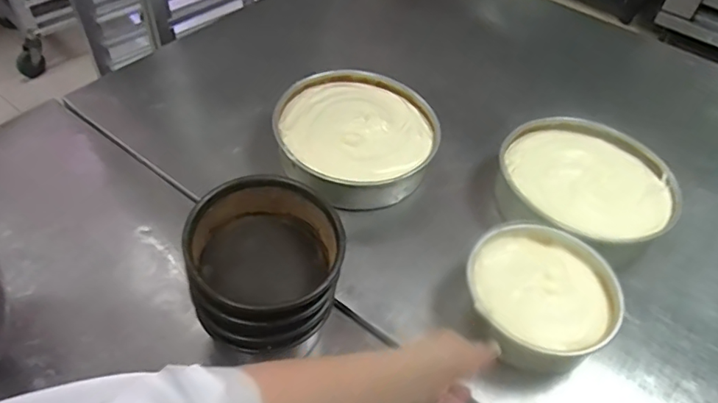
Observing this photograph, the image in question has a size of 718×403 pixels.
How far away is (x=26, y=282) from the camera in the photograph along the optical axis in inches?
27.39

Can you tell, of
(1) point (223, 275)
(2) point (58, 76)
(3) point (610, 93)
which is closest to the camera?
(1) point (223, 275)

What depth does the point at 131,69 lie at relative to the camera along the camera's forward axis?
102.3cm

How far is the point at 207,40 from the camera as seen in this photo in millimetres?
1162

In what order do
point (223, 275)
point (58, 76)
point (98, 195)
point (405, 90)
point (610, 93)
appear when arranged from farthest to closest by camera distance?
point (58, 76)
point (610, 93)
point (405, 90)
point (98, 195)
point (223, 275)

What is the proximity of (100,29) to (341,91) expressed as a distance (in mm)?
1010

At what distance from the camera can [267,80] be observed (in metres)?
1.26

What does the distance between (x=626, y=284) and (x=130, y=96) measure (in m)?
0.91

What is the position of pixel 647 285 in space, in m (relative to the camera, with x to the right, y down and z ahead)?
(0.408, 0.119, 0.746)

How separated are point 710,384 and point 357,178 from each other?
1.755ft

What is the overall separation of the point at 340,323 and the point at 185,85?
62.2 cm

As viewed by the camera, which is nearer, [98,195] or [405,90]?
[98,195]

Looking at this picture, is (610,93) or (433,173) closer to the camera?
(433,173)

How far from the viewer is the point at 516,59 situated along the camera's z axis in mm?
1260

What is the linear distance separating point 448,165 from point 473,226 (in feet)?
0.39

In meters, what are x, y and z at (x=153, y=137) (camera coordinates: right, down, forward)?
(-0.401, -0.126, 1.031)

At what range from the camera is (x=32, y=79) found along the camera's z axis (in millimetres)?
2185

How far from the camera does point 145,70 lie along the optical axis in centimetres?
102.8

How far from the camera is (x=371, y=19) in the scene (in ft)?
4.54

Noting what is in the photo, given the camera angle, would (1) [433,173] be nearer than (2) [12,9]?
Yes

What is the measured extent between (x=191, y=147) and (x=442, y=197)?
0.53 m

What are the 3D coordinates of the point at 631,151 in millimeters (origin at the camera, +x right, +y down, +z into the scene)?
(440, -80, 852)

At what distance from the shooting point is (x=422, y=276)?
2.441 feet
